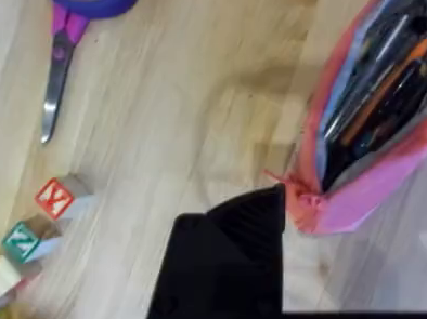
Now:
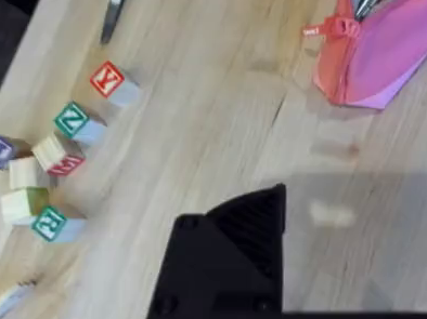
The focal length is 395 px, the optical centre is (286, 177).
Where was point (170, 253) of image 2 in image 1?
on the gripper
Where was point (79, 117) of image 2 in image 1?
[30, 239]
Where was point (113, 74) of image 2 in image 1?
[60, 192]
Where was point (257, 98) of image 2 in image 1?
hidden
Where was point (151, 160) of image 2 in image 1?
[113, 274]
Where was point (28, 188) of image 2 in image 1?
out of view
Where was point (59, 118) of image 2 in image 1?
[7, 239]
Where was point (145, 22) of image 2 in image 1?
[91, 116]
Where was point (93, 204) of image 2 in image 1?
[57, 317]
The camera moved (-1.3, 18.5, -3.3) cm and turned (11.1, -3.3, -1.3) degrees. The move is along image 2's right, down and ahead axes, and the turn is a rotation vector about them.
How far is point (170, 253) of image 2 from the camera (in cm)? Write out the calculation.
Match in image 1: it moves with the camera, so can't triangulate
Estimated depth ≈ 14.3 cm
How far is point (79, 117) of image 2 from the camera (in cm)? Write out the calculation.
Match in image 1: (30, 239)
Lens distortion: small
Without the rotation = (30, 239) rotated by (-11.1, 3.3, 1.3) degrees = (48, 311)
Parallax in y = 311 − 117 = 194 px
Pixels from centre = 311 − 177 = 134 px
Depth = (focal length × move down − pixels from centre × move ahead) ÷ parallax = (395 × 18.5 − 134 × (-3.3)) ÷ 194 = (7307.5 − (-442.2)) ÷ 194 = 7749.7 ÷ 194 = 39.9 cm
